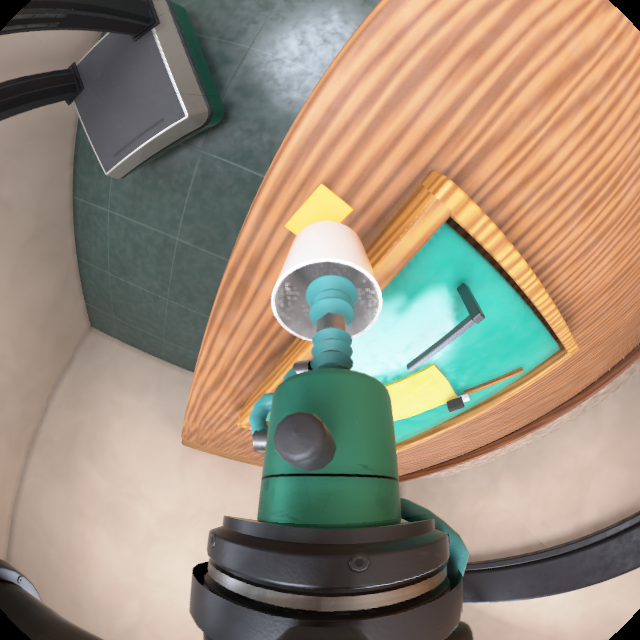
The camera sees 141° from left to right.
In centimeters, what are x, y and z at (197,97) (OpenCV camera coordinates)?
(-35.8, -65.1, 50.1)

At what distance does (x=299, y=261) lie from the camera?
11.5 cm

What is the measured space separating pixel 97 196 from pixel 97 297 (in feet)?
2.660

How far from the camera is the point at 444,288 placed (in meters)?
0.318

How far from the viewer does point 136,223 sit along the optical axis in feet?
3.272

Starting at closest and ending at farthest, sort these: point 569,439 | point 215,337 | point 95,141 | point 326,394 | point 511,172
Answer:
point 326,394 → point 511,172 → point 215,337 → point 95,141 → point 569,439

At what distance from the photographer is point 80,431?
44.32 inches

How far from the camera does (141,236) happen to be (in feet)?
3.451

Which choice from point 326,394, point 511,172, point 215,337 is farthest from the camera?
point 215,337

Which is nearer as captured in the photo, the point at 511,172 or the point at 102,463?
the point at 511,172

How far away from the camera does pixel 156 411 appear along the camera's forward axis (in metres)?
1.566

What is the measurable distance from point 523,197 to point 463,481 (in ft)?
7.387

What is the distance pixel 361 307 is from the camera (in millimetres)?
151

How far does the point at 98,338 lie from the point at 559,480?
3.565 m

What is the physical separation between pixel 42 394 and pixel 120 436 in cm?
67.0

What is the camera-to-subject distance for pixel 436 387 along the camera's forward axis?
49.5 centimetres

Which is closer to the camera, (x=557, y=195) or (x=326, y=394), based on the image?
(x=326, y=394)

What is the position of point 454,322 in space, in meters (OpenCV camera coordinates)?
(0.206, 0.004, 0.362)

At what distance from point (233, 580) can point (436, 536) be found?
0.043 m

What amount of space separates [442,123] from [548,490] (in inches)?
82.40

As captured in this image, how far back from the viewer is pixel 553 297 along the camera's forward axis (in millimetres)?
344

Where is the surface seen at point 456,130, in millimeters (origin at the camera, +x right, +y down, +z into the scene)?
(145, -201, 197)

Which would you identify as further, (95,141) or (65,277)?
(65,277)
